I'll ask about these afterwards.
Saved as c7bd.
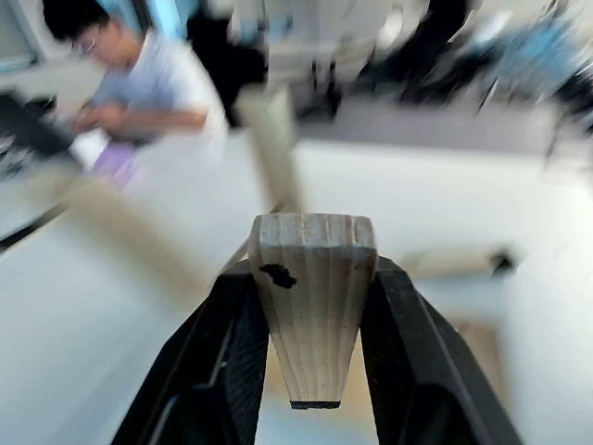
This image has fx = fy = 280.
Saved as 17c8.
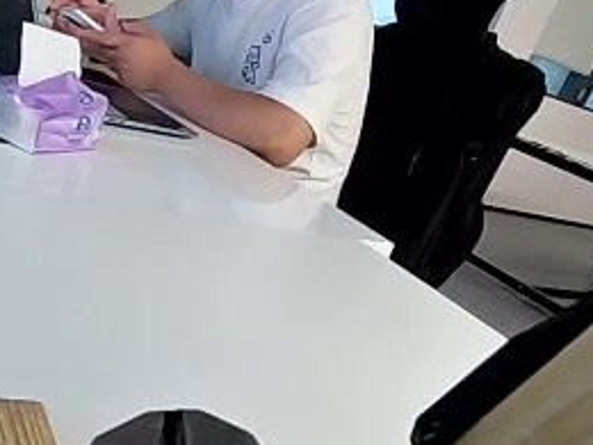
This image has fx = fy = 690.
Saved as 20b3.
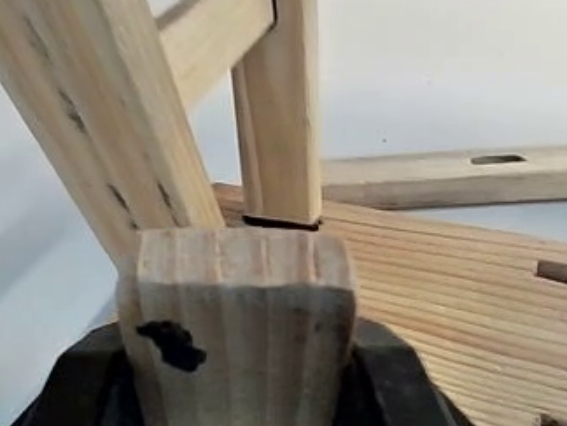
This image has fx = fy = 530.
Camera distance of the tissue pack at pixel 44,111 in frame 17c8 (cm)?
~71.9 centimeters
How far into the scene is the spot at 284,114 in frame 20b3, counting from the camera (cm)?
~23.8 centimeters
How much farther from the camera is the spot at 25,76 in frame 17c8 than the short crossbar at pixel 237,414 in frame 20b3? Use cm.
64.8 centimeters
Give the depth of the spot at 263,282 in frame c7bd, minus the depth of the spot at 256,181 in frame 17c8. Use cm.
-87.3 centimeters
